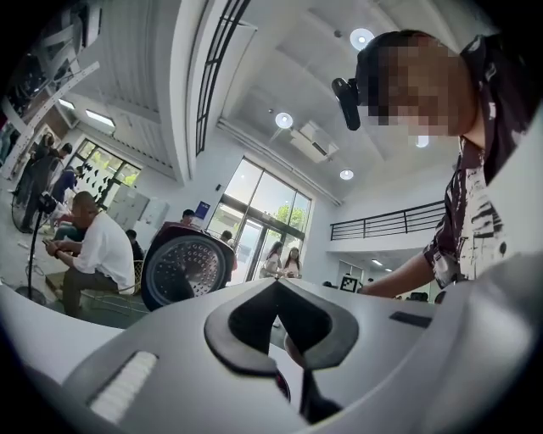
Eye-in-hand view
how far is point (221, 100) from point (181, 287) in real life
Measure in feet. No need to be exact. 14 ft
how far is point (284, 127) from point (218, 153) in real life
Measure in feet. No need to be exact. 7 ft
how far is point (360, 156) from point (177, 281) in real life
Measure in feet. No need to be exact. 19 ft
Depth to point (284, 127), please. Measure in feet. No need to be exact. 11 ft
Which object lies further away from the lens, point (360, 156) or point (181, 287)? Point (360, 156)
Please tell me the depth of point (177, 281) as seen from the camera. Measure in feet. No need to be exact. 1 ft
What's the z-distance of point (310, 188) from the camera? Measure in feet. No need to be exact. 18 ft
